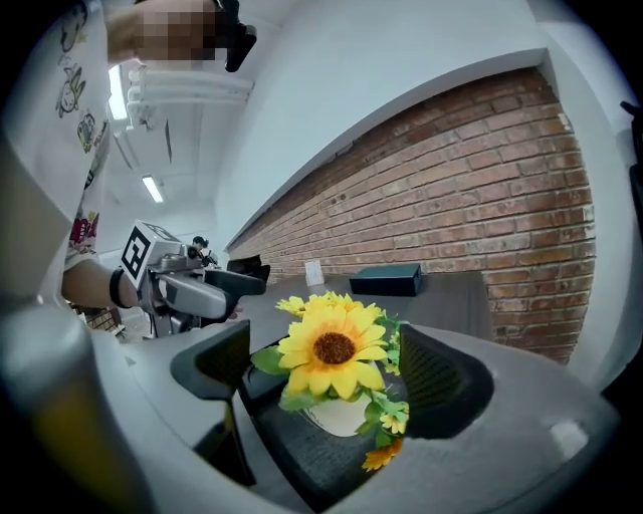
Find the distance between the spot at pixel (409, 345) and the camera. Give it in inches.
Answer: The camera is 3.4 inches from the spot at pixel (409, 345).
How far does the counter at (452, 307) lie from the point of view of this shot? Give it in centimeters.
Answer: 29.6 centimeters or so.
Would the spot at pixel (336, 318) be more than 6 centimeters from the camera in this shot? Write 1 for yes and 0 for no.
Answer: 1
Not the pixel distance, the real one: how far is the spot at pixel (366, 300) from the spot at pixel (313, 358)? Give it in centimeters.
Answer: Somewhere around 43.0 centimeters.
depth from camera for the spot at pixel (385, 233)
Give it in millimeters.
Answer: It's roughly 653 millimeters from the lens.
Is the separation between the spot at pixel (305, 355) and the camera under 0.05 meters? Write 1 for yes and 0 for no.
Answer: 0
